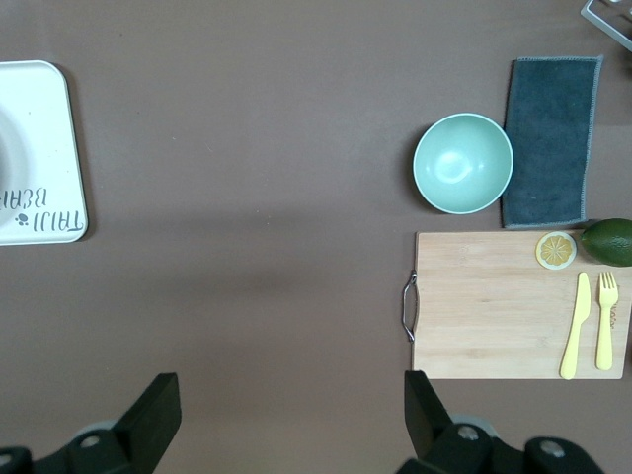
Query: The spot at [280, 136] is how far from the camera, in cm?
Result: That's 55.9 centimetres.
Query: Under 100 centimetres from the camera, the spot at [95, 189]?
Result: yes
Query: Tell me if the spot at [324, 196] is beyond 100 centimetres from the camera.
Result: no
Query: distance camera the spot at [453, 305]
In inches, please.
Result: Roughly 23.0 inches.
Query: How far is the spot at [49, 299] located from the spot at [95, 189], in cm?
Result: Around 20.0 centimetres.
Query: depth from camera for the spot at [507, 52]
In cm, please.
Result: 53.0 centimetres from the camera.
